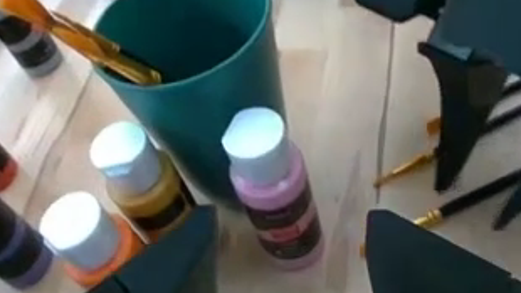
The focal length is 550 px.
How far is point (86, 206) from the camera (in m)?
0.223
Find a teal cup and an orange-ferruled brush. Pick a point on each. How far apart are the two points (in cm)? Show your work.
Teal cup: pixel (189, 21), depth ≈ 28.7 cm
Orange-ferruled brush: pixel (15, 2), depth ≈ 21.0 cm
Gap across the image ≈ 6.0 cm
Depth gap = 28.7 − 21.0 = 7.7 cm
Straight-line distance = √(gap across the image² + depth gap²) = √(6.0² + 7.7²) = 9.8 cm
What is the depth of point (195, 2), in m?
0.282
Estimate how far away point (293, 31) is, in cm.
40.5
